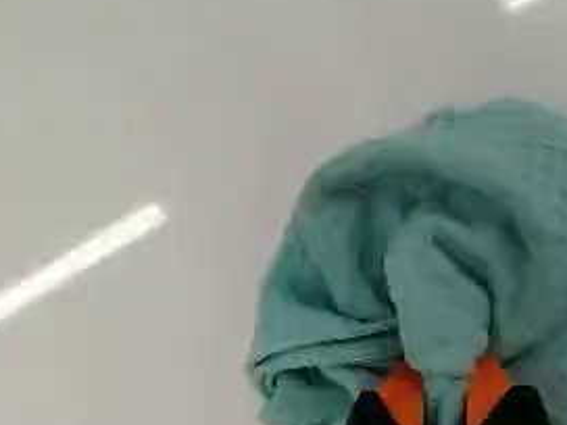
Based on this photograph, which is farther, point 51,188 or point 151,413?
point 51,188

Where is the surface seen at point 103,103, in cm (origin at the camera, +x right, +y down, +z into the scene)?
(-7.6, -4.7, 26.8)

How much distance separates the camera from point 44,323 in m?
0.27

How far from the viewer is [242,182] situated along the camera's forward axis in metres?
0.24

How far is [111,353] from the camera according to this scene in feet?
0.84

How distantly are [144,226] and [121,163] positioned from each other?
30 millimetres

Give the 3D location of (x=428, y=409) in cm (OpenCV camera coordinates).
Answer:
(3.6, 5.1, 12.1)

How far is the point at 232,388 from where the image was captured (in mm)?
231

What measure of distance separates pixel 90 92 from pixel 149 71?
30mm

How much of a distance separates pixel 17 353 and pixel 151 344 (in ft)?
0.23

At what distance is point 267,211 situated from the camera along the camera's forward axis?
0.23 meters

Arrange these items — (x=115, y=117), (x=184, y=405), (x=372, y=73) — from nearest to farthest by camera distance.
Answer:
(x=372, y=73)
(x=184, y=405)
(x=115, y=117)

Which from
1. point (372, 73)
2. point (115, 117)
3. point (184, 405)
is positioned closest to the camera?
point (372, 73)

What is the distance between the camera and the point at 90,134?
269 millimetres

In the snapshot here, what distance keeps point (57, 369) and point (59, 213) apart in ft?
0.24

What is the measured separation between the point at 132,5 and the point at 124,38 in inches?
0.59

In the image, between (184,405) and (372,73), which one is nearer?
(372,73)

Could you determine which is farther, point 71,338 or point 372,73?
point 71,338

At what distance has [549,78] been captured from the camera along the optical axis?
0.19m

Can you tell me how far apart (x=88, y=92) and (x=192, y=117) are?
0.05m

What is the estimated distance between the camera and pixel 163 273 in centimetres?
24.9

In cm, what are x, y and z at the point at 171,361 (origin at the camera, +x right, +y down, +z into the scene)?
(-4.9, 6.9, 24.4)

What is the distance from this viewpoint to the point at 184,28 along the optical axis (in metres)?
0.25
